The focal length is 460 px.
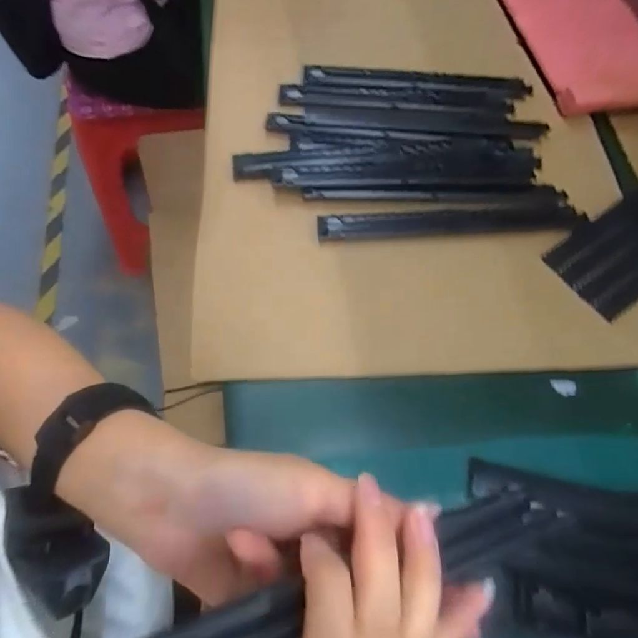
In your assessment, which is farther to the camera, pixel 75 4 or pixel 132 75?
pixel 132 75

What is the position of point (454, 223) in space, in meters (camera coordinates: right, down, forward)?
(0.119, -0.084, 0.406)

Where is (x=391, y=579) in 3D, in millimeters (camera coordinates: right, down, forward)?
(24, 85, 151)

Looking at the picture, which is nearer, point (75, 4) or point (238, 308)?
point (238, 308)

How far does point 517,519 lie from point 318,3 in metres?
0.612

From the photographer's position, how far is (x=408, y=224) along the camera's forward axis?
404mm

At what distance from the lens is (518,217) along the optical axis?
1.344 feet

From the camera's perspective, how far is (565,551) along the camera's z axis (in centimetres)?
29.0

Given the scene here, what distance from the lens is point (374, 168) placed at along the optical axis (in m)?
0.419

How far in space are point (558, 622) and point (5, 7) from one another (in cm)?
101.2

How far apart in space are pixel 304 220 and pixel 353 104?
0.156 metres

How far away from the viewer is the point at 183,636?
0.137m

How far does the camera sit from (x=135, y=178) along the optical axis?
1.010 metres

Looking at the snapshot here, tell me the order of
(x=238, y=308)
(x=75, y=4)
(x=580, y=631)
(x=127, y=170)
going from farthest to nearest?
(x=127, y=170) > (x=75, y=4) > (x=238, y=308) > (x=580, y=631)

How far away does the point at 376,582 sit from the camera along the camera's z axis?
0.148 metres

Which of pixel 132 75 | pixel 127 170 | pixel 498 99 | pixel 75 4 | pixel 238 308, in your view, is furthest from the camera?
pixel 127 170

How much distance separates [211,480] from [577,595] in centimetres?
24.4

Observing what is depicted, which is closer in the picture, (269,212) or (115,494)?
(115,494)

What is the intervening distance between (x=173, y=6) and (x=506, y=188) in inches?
24.32

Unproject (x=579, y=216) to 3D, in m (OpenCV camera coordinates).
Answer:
(0.234, -0.093, 0.416)

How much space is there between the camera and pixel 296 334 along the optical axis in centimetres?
41.3

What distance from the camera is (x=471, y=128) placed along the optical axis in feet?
1.474

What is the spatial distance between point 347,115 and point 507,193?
6.79 inches
